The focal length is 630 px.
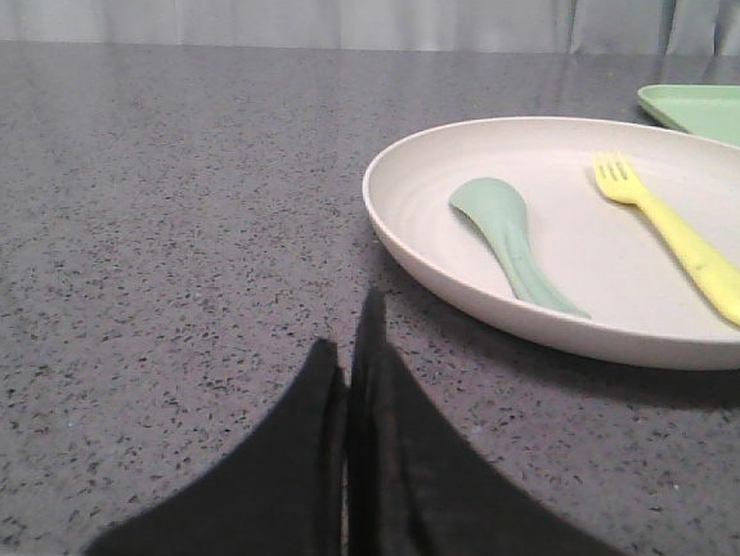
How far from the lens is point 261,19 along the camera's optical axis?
0.69 metres

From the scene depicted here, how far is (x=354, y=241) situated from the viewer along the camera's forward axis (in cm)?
31.2

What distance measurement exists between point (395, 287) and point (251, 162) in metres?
0.17

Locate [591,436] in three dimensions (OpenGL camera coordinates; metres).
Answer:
(0.069, -0.050, -0.203)

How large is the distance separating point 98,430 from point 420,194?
0.656ft

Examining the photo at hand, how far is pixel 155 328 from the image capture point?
24.6 cm

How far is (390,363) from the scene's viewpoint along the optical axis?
109 mm

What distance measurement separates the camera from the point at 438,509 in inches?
2.71

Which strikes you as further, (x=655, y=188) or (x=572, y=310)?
(x=655, y=188)

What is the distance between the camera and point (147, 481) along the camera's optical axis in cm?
18.4

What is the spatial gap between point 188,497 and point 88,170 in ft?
1.18

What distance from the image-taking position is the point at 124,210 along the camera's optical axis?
13.20 inches

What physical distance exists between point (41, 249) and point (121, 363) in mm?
105

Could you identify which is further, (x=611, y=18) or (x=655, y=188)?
(x=611, y=18)

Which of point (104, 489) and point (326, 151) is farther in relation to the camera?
point (326, 151)

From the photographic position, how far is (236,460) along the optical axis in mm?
78

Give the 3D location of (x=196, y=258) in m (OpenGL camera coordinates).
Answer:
(-0.081, 0.009, -0.293)

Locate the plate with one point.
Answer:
[436,252]

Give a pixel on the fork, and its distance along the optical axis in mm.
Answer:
[681, 240], 296 mm
